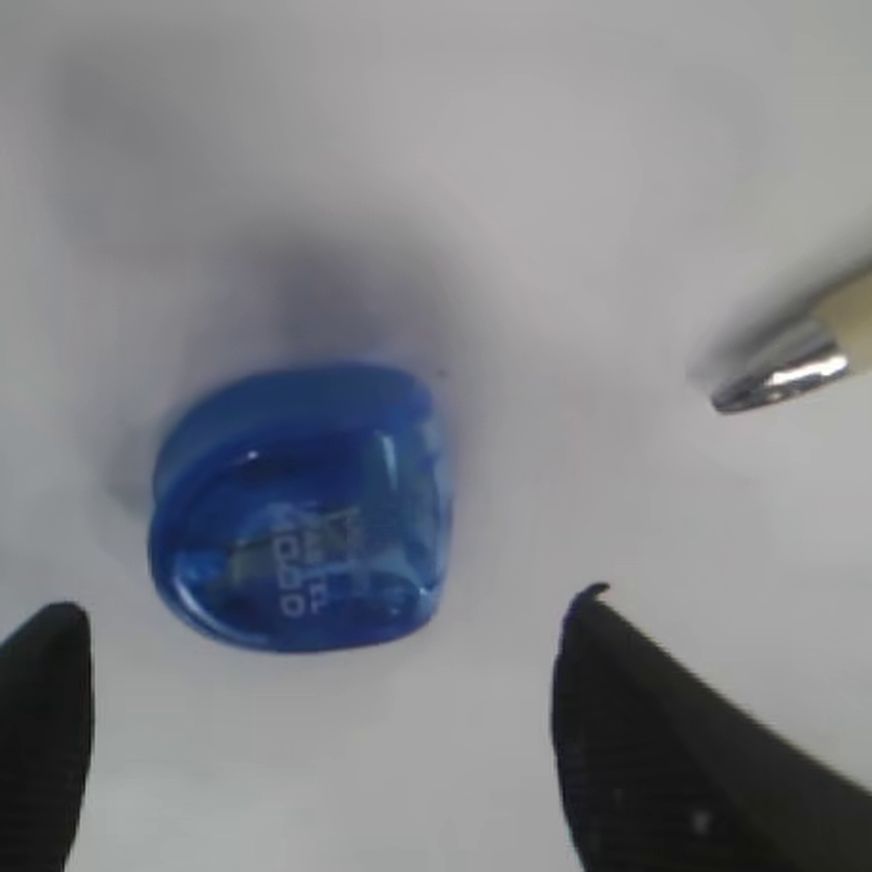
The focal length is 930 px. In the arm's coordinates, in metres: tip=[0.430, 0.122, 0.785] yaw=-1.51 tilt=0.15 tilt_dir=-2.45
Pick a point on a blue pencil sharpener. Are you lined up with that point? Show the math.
Blue pencil sharpener: at (308, 501)
Going straight down, the gripper lands at: (323, 649)
Gap right in the image ≈ -0.002 m
Gap up in the image ≈ 0.022 m
Image right, in the arm's axes = (cos(yaw), sin(yaw)) = (cos(-1.51), sin(-1.51)) = (0.061, -0.998)
Image up, in the arm's axes = (-sin(yaw), cos(yaw)) = (0.998, 0.061)
Move = gap right · image right + gap up · image up = -0.002 · (0.061, -0.998) + 0.022 · (0.998, 0.061) = (0.022, 0.003) m
New position = tip + move = (0.430, 0.122) + (0.022, 0.003) = (0.452, 0.125) m
Distance to move = √(0.022² + 0.003²) = 0.022 m
Lined up (within 0.02 m)? 0.022 ≥ 0.02, so no
